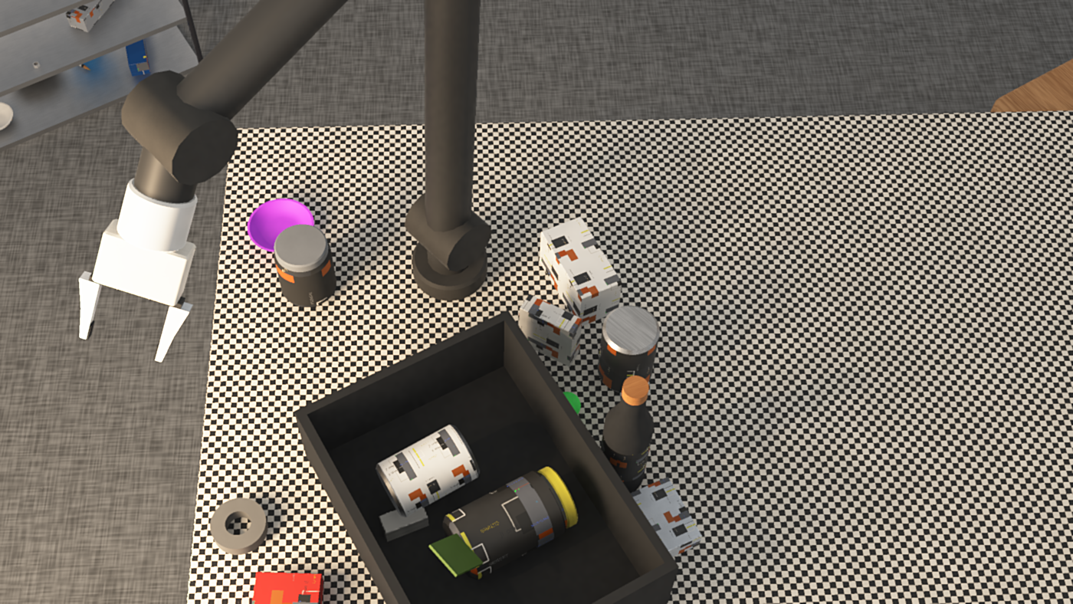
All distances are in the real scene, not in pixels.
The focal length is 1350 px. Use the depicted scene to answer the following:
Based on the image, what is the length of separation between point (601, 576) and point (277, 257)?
1.955 feet

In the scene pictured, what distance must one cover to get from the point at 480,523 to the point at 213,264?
1.489 meters

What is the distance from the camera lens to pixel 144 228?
137.4 centimetres

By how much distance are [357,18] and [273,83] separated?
28.2cm

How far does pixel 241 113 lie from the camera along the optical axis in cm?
314.7

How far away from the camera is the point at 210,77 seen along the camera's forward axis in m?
1.330

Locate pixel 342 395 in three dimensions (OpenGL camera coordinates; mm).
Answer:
(-239, -116, -1666)

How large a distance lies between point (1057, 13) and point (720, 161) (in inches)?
69.89

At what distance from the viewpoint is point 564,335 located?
177.4cm

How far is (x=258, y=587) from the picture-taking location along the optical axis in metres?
1.626

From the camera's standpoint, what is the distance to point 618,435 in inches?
63.50

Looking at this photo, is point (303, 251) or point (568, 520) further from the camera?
point (303, 251)

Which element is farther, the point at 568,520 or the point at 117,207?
the point at 117,207

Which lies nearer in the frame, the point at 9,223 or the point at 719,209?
the point at 719,209

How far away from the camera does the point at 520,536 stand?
162.2 centimetres

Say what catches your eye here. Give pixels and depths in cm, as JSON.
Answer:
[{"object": "bowl", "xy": [276, 221], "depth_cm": 194.7}]

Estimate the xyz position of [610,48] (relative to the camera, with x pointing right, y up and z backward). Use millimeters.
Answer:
(179, 615, -3285)

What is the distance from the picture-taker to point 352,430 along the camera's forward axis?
5.723 feet
